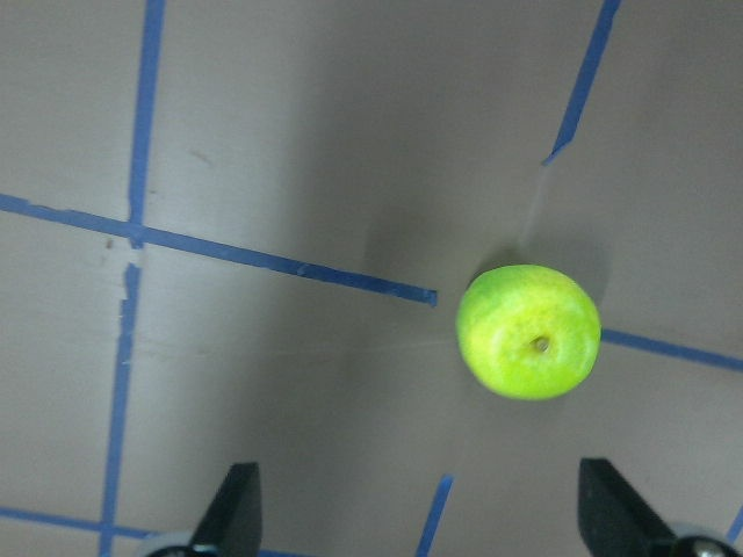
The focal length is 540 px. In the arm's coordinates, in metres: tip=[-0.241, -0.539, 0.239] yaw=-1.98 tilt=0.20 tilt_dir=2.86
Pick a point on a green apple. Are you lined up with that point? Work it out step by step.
Green apple: at (527, 322)
Spot straight below the gripper: (384, 256)
Error right in the picture: about 0.083 m
Error up in the picture: about -0.021 m
Picture right, in the arm's axes = (cos(yaw), sin(yaw)) = (cos(-1.98), sin(-1.98)) = (-0.398, -0.917)
Picture up, in the arm's axes = (-sin(yaw), cos(yaw)) = (0.917, -0.398)
Move = error right * picture right + error up * picture up = 0.083 * (-0.398, -0.917) + (-0.021) * (0.917, -0.398) = (-0.052, -0.068) m
New position = tip + move = (-0.241, -0.539) + (-0.052, -0.068) = (-0.293, -0.607) m
Length of the move = sqrt((-0.052)^2 + (-0.068)^2) = 0.086 m
Lined up (within 0.02 m)? 0.086 >= 0.02, so no
